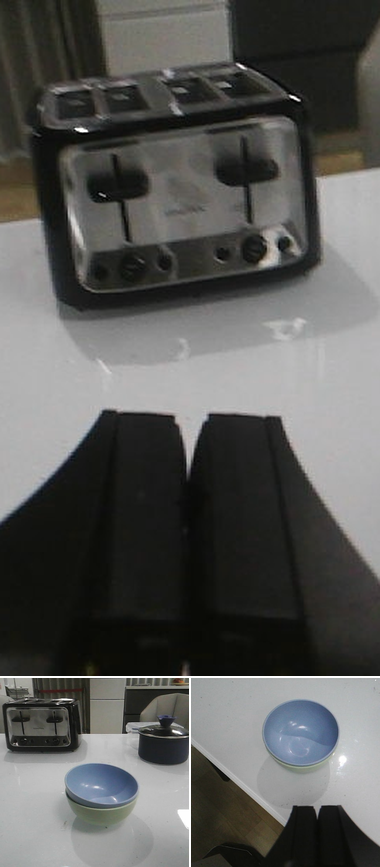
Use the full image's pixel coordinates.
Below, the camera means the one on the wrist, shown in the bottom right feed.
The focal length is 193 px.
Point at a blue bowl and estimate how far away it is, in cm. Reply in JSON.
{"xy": [300, 731], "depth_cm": 40.1}
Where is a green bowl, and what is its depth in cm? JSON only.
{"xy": [297, 768], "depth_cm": 32.6}
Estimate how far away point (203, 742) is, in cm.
41.3
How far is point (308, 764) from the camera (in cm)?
31.9
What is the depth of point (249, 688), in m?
0.499
